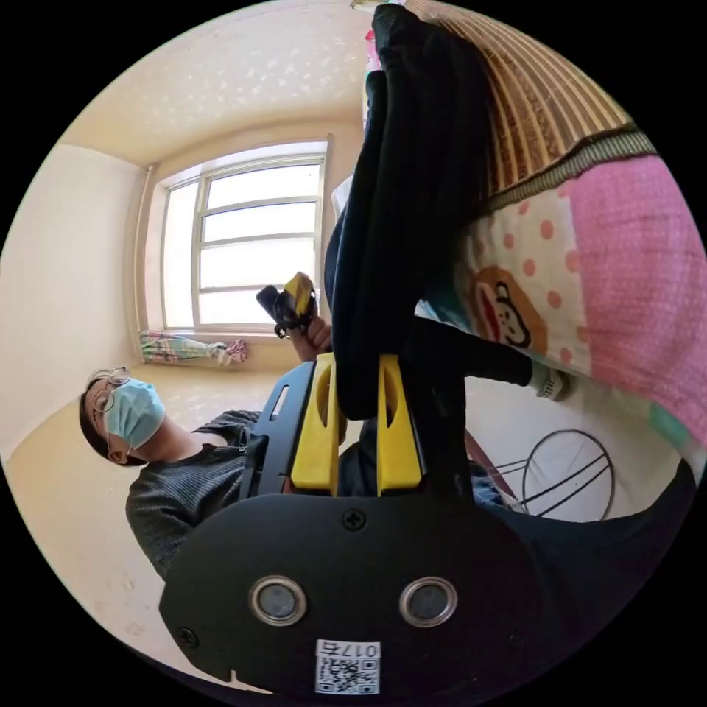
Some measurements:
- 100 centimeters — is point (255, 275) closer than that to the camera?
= No.
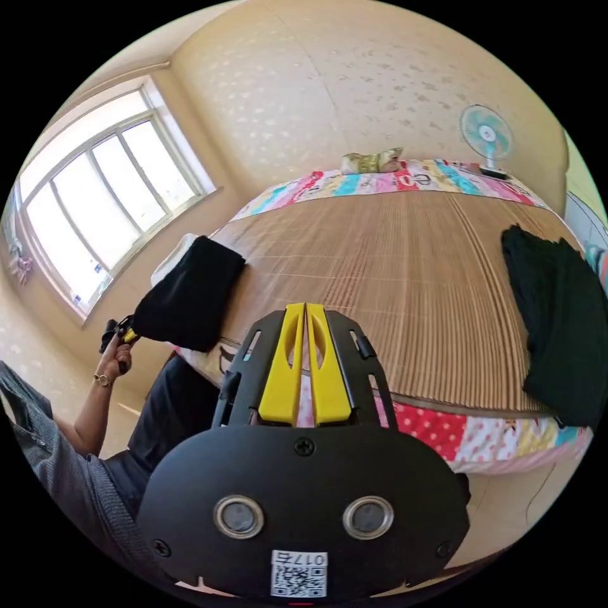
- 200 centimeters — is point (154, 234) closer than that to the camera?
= Yes.
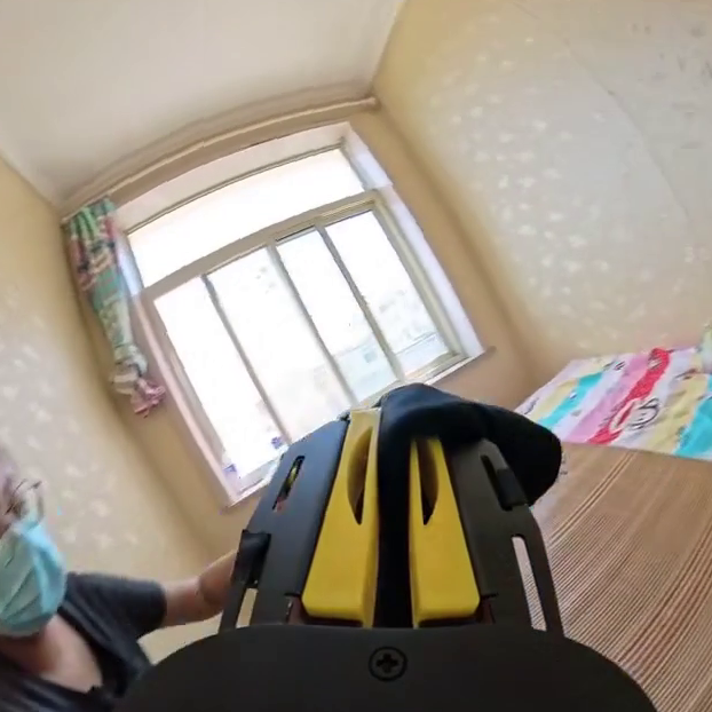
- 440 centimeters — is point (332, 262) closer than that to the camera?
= Yes.
